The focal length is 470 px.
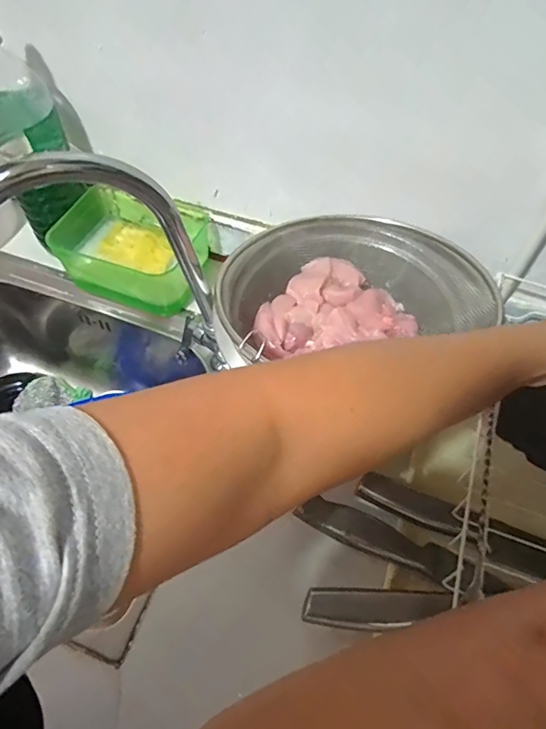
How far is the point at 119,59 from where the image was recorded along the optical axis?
0.50 meters

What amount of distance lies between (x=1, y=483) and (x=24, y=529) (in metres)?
0.01

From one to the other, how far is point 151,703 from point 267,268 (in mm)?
389

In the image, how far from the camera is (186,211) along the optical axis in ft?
1.91

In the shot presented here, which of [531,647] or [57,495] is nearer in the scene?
[57,495]

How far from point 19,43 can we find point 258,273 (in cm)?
33.6

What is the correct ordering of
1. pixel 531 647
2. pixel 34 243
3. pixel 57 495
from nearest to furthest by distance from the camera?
pixel 57 495 < pixel 531 647 < pixel 34 243

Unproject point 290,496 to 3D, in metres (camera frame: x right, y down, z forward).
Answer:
(0.008, 0.062, 0.223)

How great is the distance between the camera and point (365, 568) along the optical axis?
1.354 ft

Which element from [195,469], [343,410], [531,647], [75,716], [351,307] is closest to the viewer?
[195,469]

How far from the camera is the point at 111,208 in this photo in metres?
0.62

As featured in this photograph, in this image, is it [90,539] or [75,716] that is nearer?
[90,539]

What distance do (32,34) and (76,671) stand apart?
0.59m

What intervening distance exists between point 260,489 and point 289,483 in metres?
0.02

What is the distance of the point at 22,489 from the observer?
0.13 metres

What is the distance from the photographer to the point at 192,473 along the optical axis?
0.17 metres

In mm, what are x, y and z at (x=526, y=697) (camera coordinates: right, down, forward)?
(124, 162, 230)

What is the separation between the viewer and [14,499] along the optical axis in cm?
12.9

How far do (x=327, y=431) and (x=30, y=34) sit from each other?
52.9cm

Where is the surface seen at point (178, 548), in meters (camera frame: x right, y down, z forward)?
(-0.033, 0.065, 0.166)

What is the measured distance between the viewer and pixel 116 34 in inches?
19.20

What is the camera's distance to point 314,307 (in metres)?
0.46

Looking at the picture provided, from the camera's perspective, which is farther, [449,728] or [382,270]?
[382,270]
